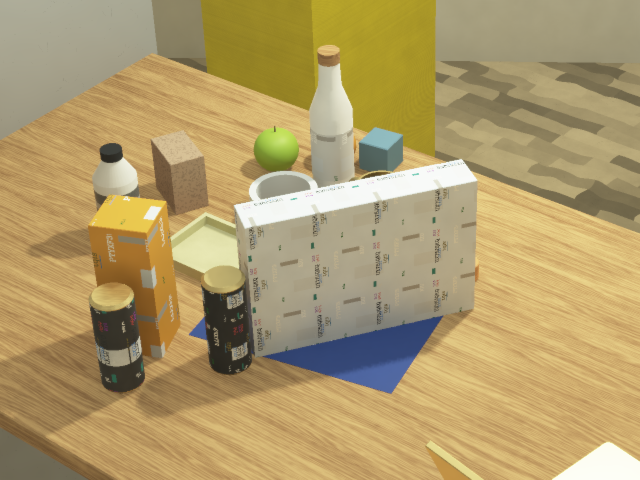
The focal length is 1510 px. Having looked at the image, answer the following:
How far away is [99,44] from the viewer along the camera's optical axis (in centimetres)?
242.0

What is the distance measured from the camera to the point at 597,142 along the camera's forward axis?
13.176ft

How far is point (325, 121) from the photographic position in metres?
2.058

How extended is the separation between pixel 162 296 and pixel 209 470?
245mm

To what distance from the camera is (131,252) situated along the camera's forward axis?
1785 millimetres

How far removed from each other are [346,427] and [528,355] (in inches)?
10.07

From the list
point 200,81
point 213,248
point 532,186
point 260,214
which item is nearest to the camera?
point 260,214

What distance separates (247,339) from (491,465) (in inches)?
13.23

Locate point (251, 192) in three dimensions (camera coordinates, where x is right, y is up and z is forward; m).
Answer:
(-0.095, 0.066, 2.082)

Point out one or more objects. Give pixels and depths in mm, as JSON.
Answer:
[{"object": "box", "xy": [139, 264], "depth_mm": 1792}, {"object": "cube", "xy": [380, 150], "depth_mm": 2169}]

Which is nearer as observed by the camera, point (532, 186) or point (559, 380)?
point (559, 380)

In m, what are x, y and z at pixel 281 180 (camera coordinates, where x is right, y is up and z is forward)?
(-0.054, 0.084, 2.121)

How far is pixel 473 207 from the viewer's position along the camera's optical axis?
1.836 metres

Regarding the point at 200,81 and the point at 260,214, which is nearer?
the point at 260,214

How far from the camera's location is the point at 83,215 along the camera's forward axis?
7.015 ft

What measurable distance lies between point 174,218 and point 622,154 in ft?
6.901

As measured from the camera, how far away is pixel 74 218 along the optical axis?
2.133 meters

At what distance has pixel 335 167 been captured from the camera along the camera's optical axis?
6.889 ft
